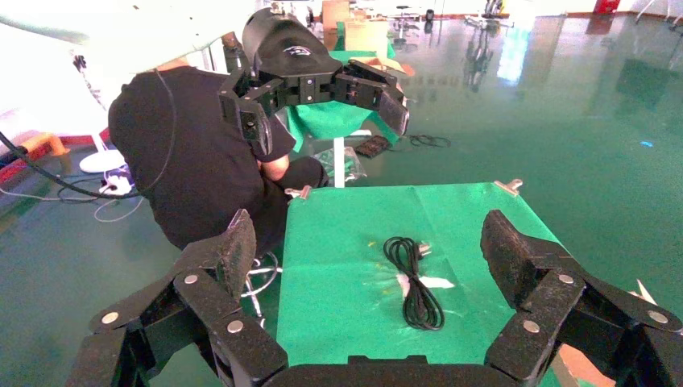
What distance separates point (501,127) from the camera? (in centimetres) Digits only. 291.2
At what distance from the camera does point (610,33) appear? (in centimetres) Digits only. 525.3
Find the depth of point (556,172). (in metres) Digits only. 2.343
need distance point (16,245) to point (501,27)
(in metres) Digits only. 6.661
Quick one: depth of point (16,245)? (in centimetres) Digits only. 201.9
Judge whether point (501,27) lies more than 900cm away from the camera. no
